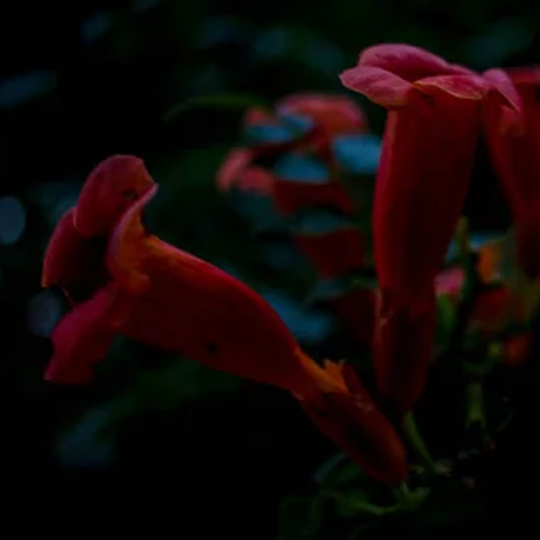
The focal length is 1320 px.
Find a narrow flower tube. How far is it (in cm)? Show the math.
Position in the image: (420, 192)
Edges: (397, 409), (434, 55)
Size in the image = √((434 - 397)² + (409 - 55)²) = 356 px
True size ≈ 7.0 cm
Depth = focal length × true size / size in the image = 1320 × 7.0 / 356 = 26.0 cm
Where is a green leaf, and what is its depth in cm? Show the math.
Position in the image: (215, 104)
Edges: (165, 112), (264, 100)
Size in the image = √((264 - 165)² + (112 - 100)²) = 100 px
True size ≈ 2.2 cm
Depth = focal length × true size / size in the image = 1320 × 2.2 / 100 = 29.0 cm
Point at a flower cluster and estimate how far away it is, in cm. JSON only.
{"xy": [410, 230], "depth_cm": 26.2}
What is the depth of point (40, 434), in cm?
36.7
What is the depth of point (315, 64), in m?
0.436
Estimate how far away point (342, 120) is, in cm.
33.4
